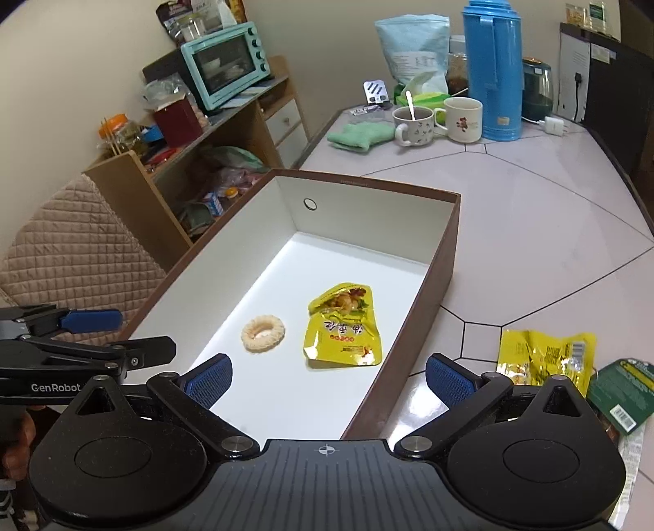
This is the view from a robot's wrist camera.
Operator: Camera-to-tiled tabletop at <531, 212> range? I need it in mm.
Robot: 389mm
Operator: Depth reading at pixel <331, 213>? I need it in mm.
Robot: 391mm
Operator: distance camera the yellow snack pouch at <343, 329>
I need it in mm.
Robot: 326mm
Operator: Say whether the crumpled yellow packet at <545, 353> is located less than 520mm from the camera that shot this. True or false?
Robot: true
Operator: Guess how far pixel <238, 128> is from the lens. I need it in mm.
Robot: 1111mm
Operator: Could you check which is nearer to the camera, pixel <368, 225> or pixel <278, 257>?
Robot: pixel <368, 225>
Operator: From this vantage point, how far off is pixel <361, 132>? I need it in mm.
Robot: 594mm
